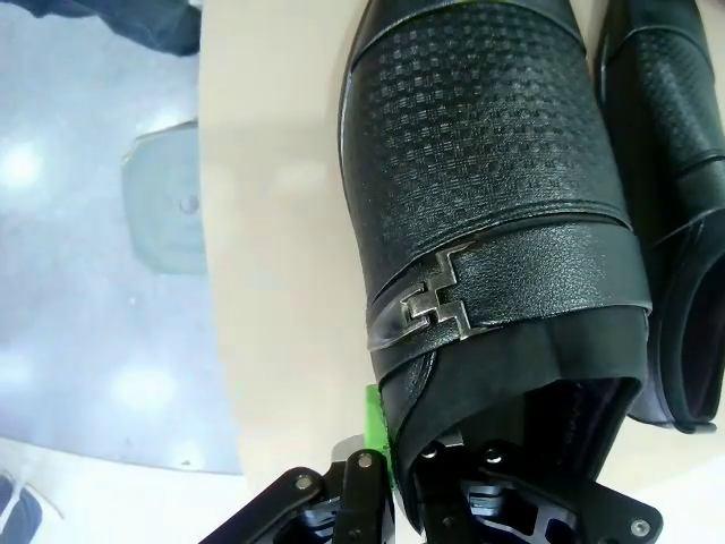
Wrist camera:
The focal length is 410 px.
I'd like the distance from the camera to the spot at pixel 73,441. Answer in mm.
Relative to the camera, the spot at pixel 73,441 sits at a depth of 1278 mm.

I'd like the distance from the camera to the spot at pixel 203,202. Answer in mm.
Relative to the camera, the spot at pixel 203,202 sits at a depth of 190 mm.

I'd like the distance from the camera to the spot at pixel 125,384. Answer in mm.
Relative to the camera, the spot at pixel 125,384 sits at a depth of 1189 mm.

I'd like the distance from the camera to the spot at pixel 500,209. Answer in mm.
Relative to the camera, the spot at pixel 500,209 sits at a depth of 99 mm.

I'd like the distance from the camera to the spot at pixel 254,178. Answer in mm.
Relative to the camera, the spot at pixel 254,178 sits at a depth of 188 mm.

